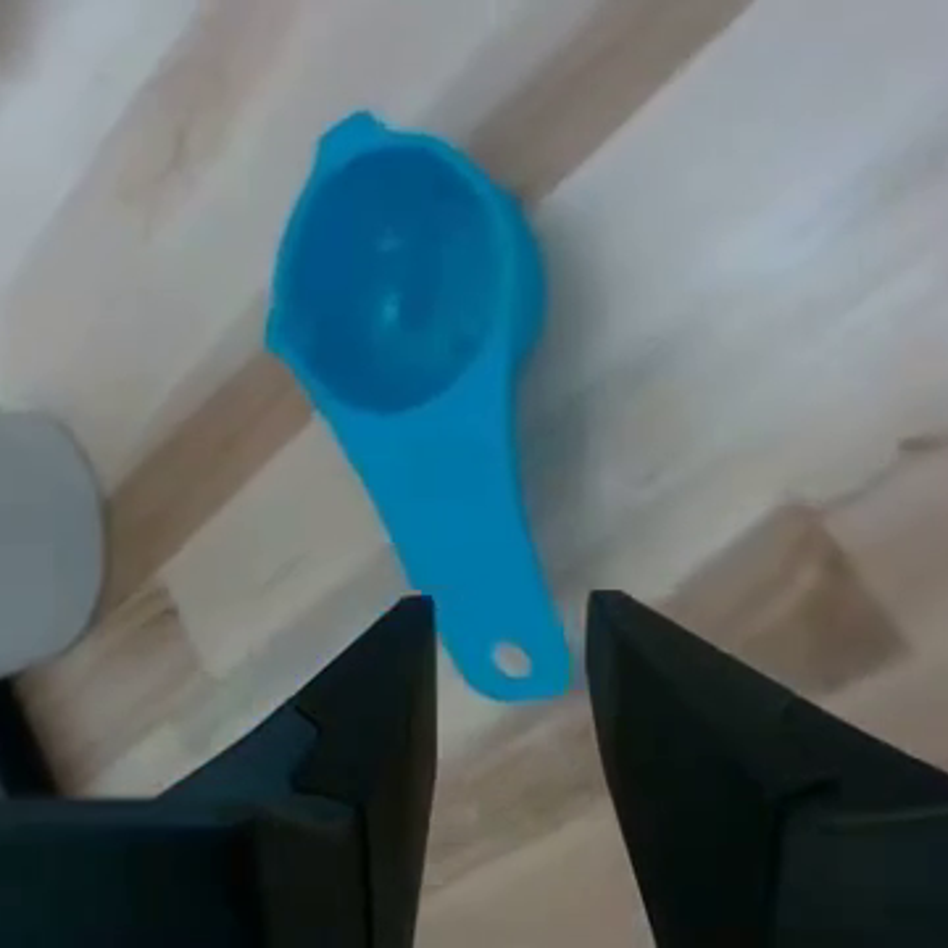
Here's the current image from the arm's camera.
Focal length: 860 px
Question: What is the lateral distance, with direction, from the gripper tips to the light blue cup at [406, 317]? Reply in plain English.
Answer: Best guess: 1.7 centimetres left.

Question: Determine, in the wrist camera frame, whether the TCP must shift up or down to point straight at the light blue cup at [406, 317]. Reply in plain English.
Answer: It's up.

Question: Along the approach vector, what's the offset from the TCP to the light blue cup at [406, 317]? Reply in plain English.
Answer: Approximately 13.3 centimetres.

